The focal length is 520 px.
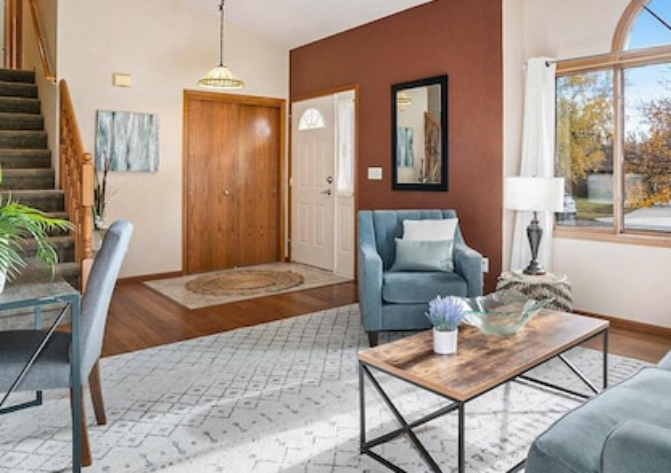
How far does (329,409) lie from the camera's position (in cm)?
260

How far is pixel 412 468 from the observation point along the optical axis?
6.69ft

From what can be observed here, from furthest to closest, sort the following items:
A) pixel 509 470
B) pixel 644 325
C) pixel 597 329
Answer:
1. pixel 644 325
2. pixel 597 329
3. pixel 509 470

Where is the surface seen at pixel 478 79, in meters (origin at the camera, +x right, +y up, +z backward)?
(1.22, 1.34, -4.19)

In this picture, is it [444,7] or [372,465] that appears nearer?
[372,465]

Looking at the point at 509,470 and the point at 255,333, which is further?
the point at 255,333

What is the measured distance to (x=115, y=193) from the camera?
18.4 ft

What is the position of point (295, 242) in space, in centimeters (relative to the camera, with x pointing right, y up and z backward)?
(-49, -6, -682)

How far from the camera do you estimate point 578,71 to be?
3884 mm

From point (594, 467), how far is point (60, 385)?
179 cm

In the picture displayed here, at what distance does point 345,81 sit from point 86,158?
2.81 metres

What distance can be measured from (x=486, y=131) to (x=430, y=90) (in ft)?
2.56

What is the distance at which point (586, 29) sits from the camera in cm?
375

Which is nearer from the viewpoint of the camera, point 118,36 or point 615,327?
point 615,327

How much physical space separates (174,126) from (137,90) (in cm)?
51

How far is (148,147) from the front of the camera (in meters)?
5.74

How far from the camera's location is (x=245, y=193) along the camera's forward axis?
21.5ft

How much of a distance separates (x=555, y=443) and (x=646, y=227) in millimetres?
2923

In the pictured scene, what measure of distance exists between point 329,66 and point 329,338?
3487 millimetres

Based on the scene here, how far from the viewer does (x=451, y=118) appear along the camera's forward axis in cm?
448

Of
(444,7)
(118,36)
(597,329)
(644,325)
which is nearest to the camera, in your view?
(597,329)

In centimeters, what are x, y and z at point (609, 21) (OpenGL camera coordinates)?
(209, 164, -361)

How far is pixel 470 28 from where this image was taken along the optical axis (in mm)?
4223
